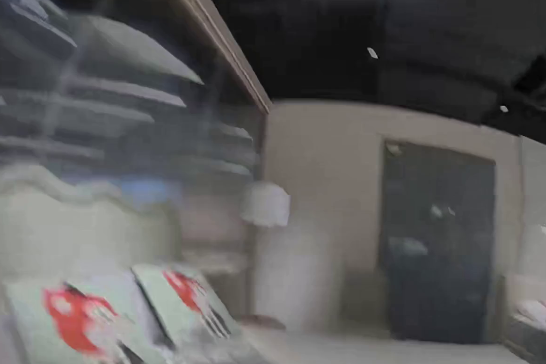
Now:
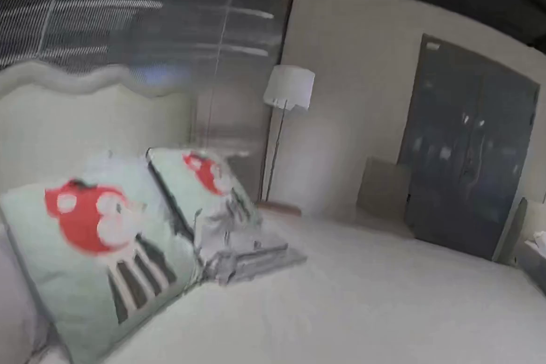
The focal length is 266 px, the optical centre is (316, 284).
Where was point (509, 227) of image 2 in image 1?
[494, 307]
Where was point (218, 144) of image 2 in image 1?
[204, 257]
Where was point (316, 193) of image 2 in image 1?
[298, 306]
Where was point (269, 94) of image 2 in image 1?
[246, 212]
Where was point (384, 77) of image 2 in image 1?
[354, 187]
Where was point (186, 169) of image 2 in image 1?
[168, 285]
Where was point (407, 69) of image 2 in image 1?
[374, 176]
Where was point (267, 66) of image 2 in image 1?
[246, 184]
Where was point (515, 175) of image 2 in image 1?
[489, 255]
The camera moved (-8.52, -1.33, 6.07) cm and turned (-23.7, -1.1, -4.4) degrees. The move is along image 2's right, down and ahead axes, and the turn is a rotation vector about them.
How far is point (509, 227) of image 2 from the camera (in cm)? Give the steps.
Match in image 1: (494, 307)
Lens distortion: too large to triangulate
Depth by eye ~ 257.1 cm
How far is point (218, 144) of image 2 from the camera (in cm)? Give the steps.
Match in image 1: (204, 257)
Lens distortion: too large to triangulate
Depth by eye ~ 163.7 cm
